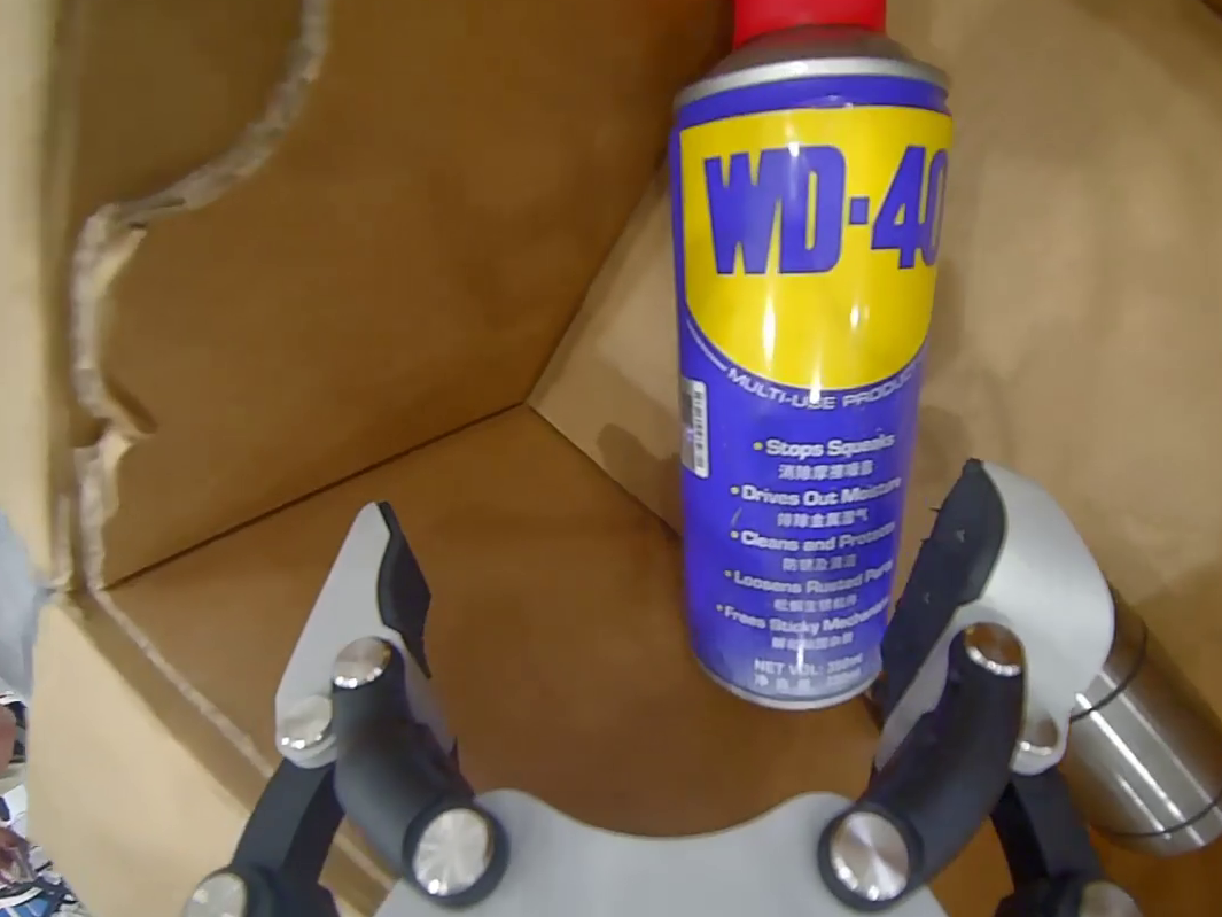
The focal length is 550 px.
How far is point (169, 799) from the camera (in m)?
0.095
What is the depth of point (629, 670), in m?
0.160
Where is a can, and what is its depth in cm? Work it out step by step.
Pixel: (814, 351)
Opposite edges: (674, 282), (932, 312)
Span in the image = √((932 - 674)² + (312 - 282)²) = 260 px
Physical span ≈ 5.9 cm
Depth = focal length · physical span / span in the image = 550 · 5.9 / 260 = 12.5 cm
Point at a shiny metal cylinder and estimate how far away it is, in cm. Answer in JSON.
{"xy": [1150, 752], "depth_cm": 13.2}
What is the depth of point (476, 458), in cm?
18.6
